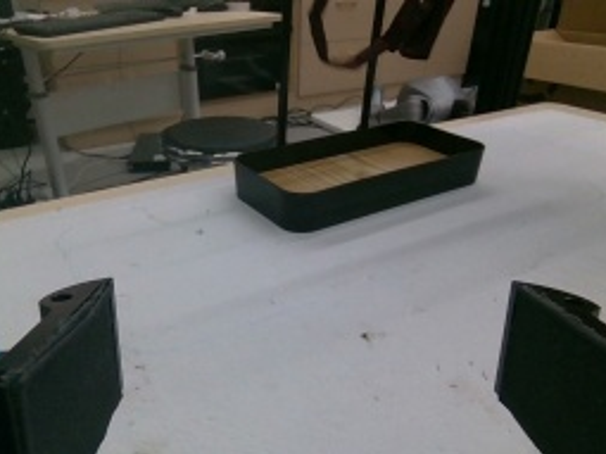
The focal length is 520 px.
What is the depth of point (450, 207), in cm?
40.1
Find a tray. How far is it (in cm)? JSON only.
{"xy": [324, 196], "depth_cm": 36.4}
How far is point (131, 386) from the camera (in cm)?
24.4
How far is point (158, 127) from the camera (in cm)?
258.8
